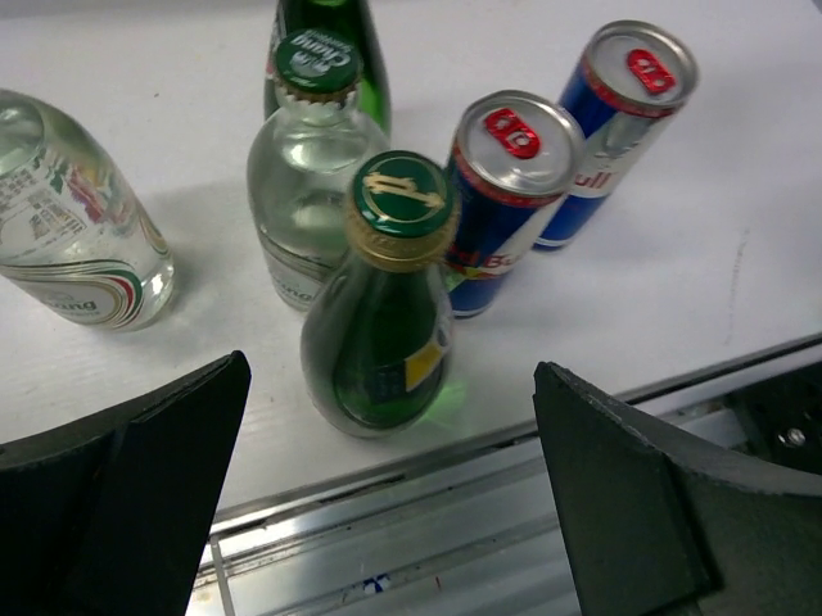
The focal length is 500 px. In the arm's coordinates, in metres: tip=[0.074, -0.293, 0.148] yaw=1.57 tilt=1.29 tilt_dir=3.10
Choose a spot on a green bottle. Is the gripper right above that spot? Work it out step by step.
Green bottle: at (375, 347)
Spot straight below the gripper: (373, 405)
Error right in the image ≈ -0.003 m
Error up in the image ≈ 0.011 m
Image right, in the arm's axes = (cos(yaw), sin(yaw)) = (cos(1.57), sin(1.57)) = (0.001, 1.000)
Image up, in the arm's axes = (-sin(yaw), cos(yaw)) = (-1.000, 0.001)
Move = error right · image right + error up · image up = -0.003 · (0.001, 1.000) + 0.011 · (-1.000, 0.001) = (-0.011, -0.003) m
New position = tip + move = (0.074, -0.293) + (-0.011, -0.003) = (0.063, -0.296) m
Length of the move = √((-0.011)² + (-0.003)²) = 0.011 m
Lined up (within 0.02 m)? 0.011 < 0.02, so yes
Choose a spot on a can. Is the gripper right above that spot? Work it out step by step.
Can: at (635, 77)
Spot straight below the gripper: (373, 405)
Error right in the image ≈ 0.105 m
Error up in the image ≈ 0.141 m
Image right, in the arm's axes = (cos(yaw), sin(yaw)) = (cos(1.57), sin(1.57)) = (0.001, 1.000)
Image up, in the arm's axes = (-sin(yaw), cos(yaw)) = (-1.000, 0.001)
Move = error right · image right + error up · image up = 0.105 · (0.001, 1.000) + 0.141 · (-1.000, 0.001) = (-0.141, 0.105) m
New position = tip + move = (0.074, -0.293) + (-0.141, 0.105) = (-0.067, -0.188) m
Length of the move = √((-0.141)² + 0.105²) = 0.176 m
Lined up (within 0.02 m)? 0.176 ≥ 0.02, so no
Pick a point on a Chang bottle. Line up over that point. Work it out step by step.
Chang bottle: at (84, 249)
Spot straight below the gripper: (373, 405)
Error right in the image ≈ -0.120 m
Error up in the image ≈ 0.058 m
Image right, in the arm's axes = (cos(yaw), sin(yaw)) = (cos(1.57), sin(1.57)) = (0.001, 1.000)
Image up, in the arm's axes = (-sin(yaw), cos(yaw)) = (-1.000, 0.001)
Move = error right · image right + error up · image up = -0.120 · (0.001, 1.000) + 0.058 · (-1.000, 0.001) = (-0.058, -0.120) m
New position = tip + move = (0.074, -0.293) + (-0.058, -0.120) = (0.016, -0.413) m
Length of the move = √((-0.058)² + (-0.120)²) = 0.133 m
Lined up to begin with (within 0.02 m)? 0.133 ≥ 0.02, so no
